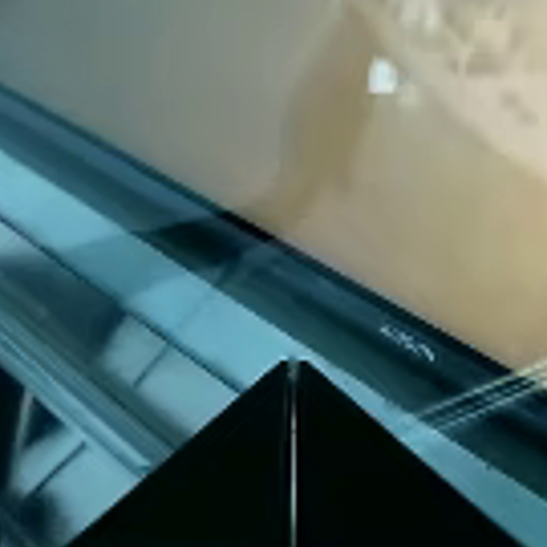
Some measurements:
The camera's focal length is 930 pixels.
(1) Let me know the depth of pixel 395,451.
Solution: I'd say 15.1 cm.
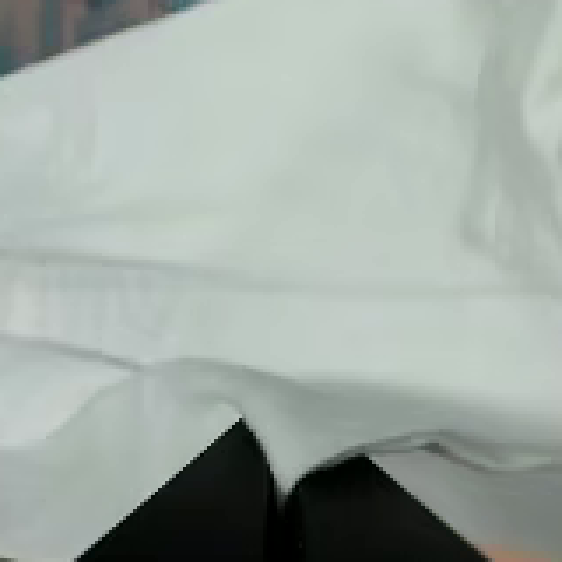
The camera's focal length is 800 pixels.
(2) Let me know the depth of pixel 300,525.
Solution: I'd say 13.6 cm.
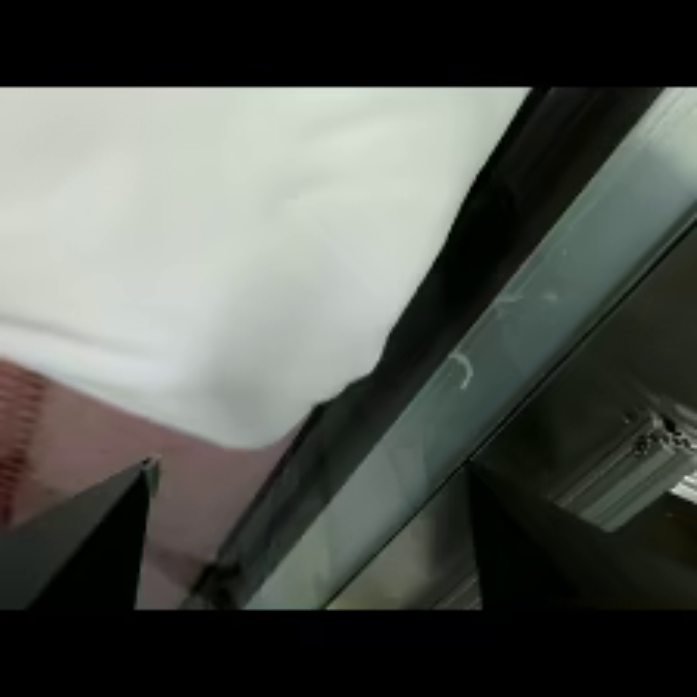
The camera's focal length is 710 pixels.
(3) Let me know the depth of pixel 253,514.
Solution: I'd say 42.9 cm.
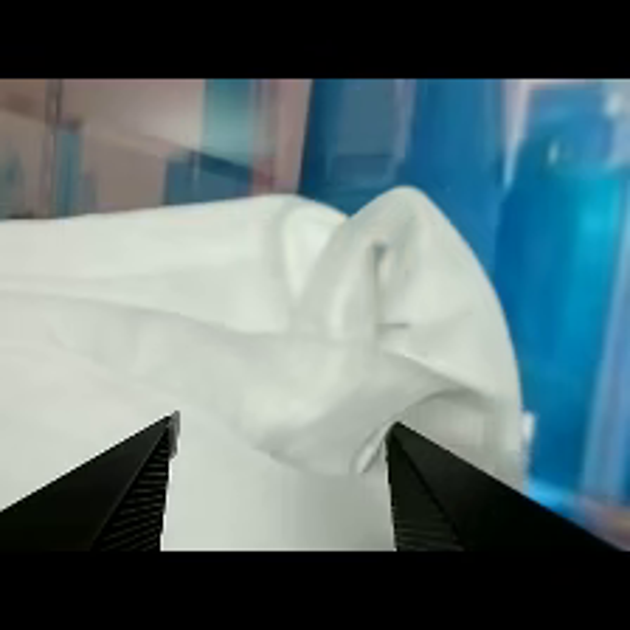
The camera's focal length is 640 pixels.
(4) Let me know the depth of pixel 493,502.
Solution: I'd say 13.9 cm.
